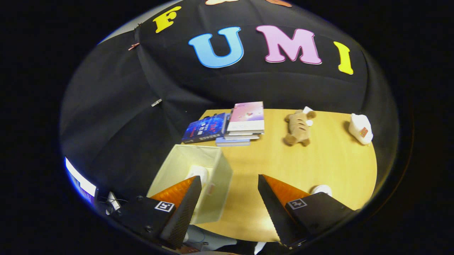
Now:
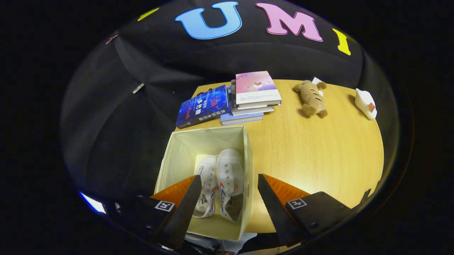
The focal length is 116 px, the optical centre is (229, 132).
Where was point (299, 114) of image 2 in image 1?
[282, 142]
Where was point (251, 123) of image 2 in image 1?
[238, 147]
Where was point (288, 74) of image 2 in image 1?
[285, 102]
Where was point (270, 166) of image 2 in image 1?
[245, 184]
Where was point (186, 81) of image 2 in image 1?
[198, 103]
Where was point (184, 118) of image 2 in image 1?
[189, 136]
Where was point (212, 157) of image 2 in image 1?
[202, 169]
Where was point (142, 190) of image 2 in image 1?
[139, 189]
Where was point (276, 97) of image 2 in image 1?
[260, 127]
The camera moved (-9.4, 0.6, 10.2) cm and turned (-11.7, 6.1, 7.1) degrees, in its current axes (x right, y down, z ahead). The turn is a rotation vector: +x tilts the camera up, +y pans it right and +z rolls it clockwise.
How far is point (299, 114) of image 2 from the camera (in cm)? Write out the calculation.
Match in image 1: (282, 142)
Lens distortion: too large to triangulate
Estimated depth ~ 40.8 cm
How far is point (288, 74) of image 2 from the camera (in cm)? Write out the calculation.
Match in image 1: (285, 102)
Lens distortion: too large to triangulate
Estimated depth ~ 56.3 cm
